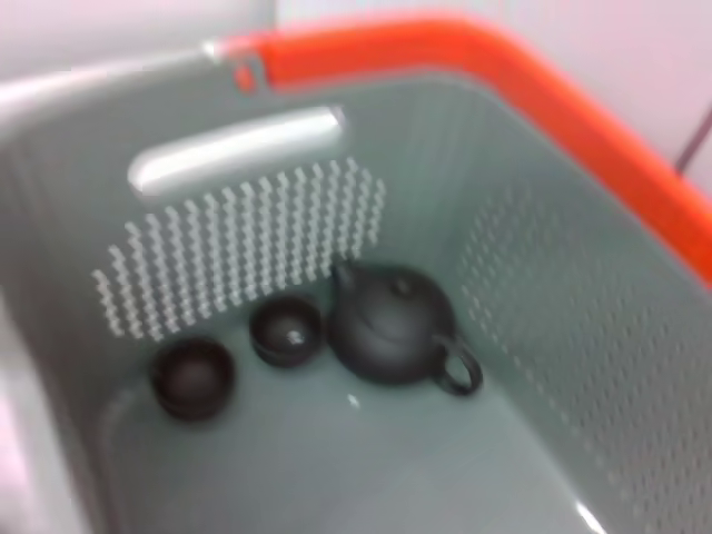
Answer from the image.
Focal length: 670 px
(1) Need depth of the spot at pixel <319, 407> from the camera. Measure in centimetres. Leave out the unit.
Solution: 41.3
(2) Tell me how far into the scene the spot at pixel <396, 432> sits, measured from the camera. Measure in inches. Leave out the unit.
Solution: 16.2
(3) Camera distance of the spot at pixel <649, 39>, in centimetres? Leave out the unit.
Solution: 32.5
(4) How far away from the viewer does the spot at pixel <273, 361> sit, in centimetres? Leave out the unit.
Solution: 41.6
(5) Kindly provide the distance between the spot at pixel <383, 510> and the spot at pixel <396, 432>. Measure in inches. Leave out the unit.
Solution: 1.9
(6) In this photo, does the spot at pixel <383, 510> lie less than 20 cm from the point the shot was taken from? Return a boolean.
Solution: false
